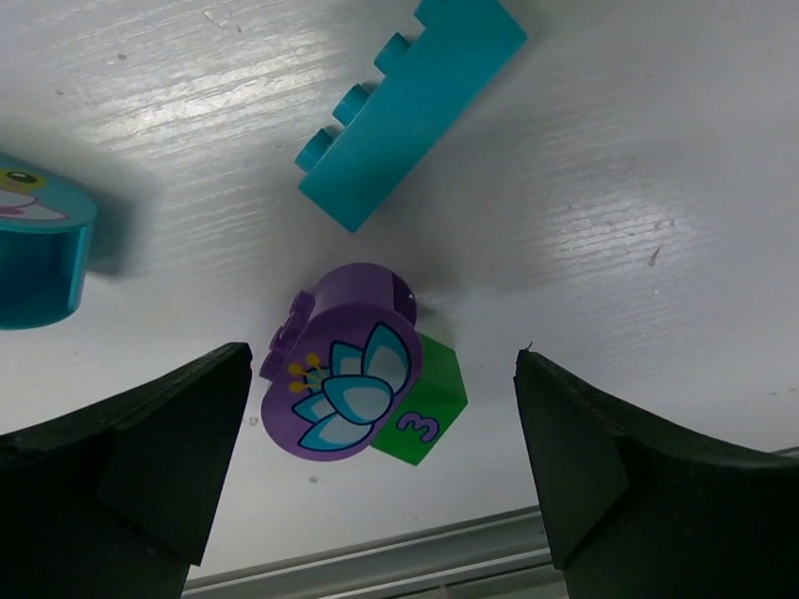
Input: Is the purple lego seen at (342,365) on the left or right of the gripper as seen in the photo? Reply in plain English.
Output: The purple lego seen at (342,365) lies to the gripper's left.
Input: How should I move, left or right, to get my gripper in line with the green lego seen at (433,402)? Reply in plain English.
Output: From the hand's current position, the green lego seen at (433,402) is to the right.
